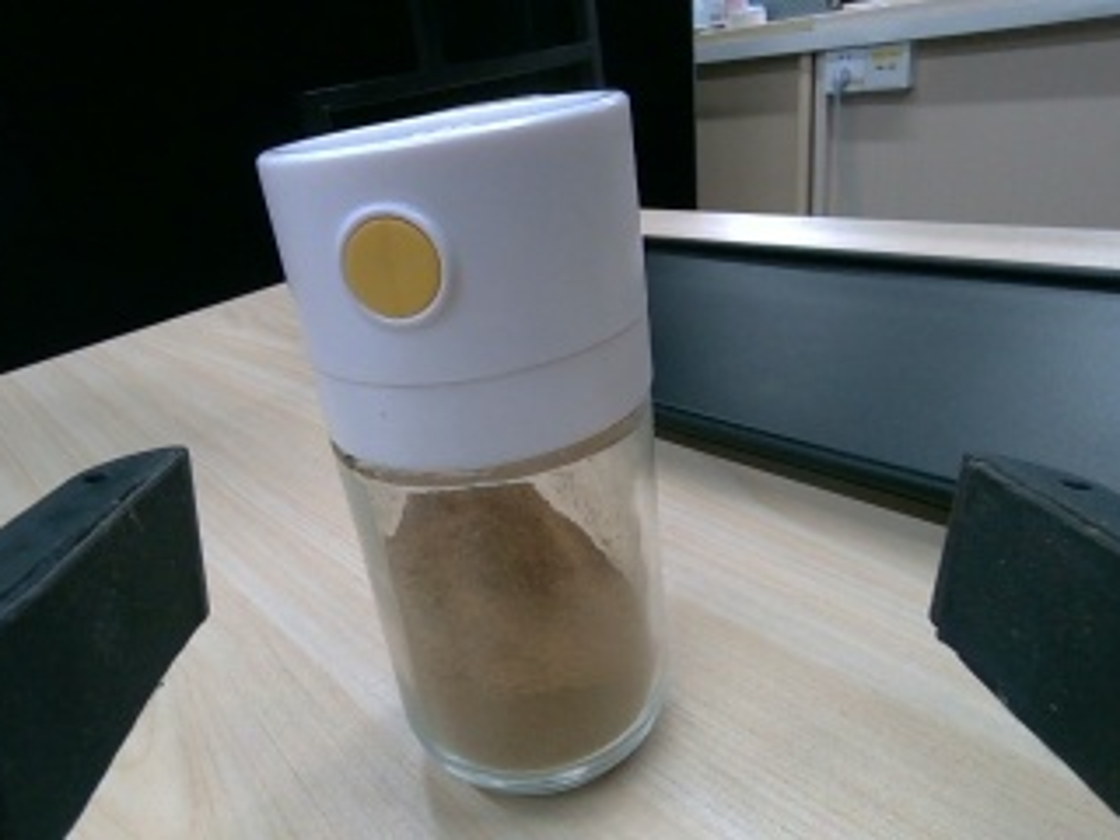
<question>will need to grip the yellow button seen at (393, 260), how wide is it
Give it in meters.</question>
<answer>My estimate is 0.015 meters.</answer>
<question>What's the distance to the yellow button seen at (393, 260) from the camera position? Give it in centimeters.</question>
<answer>It's 11.6 centimeters away.</answer>
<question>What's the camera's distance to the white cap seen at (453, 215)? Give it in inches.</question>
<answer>Around 4.4 inches.</answer>
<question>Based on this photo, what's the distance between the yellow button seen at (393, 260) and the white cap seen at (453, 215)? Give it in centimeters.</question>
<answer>Roughly 1.2 centimeters.</answer>
